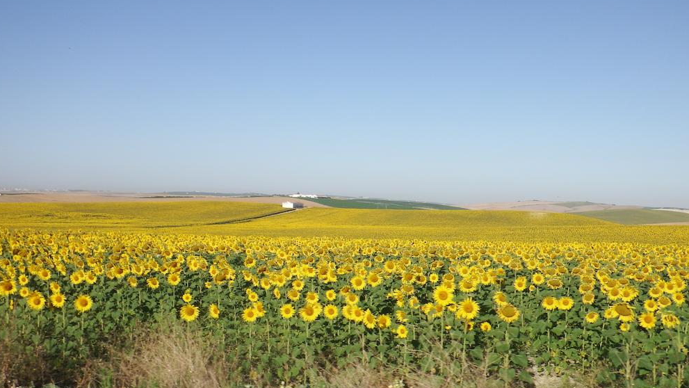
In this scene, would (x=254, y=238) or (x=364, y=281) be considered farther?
(x=254, y=238)

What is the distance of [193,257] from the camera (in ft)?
30.9

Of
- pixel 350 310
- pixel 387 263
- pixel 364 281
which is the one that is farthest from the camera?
pixel 387 263

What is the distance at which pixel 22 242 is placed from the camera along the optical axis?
41.6 ft

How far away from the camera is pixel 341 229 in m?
43.8

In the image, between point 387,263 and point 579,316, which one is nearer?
point 579,316

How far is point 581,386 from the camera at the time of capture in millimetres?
5308

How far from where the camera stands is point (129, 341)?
6.31 m

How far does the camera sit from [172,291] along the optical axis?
7.86 meters

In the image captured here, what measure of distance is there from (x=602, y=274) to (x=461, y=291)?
293cm

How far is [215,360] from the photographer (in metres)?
5.62

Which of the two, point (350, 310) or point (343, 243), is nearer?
point (350, 310)

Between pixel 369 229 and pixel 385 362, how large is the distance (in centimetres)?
3700

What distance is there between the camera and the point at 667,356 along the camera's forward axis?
5160 millimetres

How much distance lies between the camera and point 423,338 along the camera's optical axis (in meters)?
5.76

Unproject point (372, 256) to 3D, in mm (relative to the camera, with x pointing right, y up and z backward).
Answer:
(710, -1631, -12503)

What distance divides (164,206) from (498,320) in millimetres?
61537

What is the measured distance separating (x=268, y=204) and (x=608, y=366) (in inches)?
2866

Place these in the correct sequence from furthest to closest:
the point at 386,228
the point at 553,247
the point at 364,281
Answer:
the point at 386,228
the point at 553,247
the point at 364,281

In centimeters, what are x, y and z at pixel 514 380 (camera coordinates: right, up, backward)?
(192, -210, -550)

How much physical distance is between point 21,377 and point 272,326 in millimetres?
2994

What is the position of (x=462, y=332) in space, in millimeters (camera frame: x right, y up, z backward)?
(1418, -1672, -5849)

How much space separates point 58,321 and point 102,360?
143 centimetres
